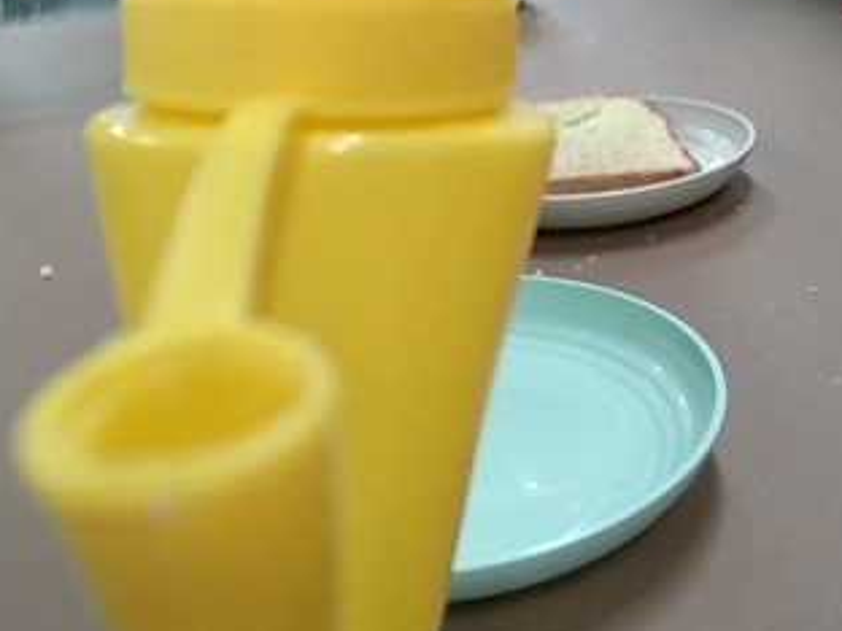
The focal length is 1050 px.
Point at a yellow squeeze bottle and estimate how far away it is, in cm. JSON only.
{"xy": [319, 165], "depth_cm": 7.4}
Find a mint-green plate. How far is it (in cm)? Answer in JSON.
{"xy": [608, 389], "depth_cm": 38.9}
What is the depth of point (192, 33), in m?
0.075
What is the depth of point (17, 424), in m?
0.434
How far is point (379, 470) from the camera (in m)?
0.085
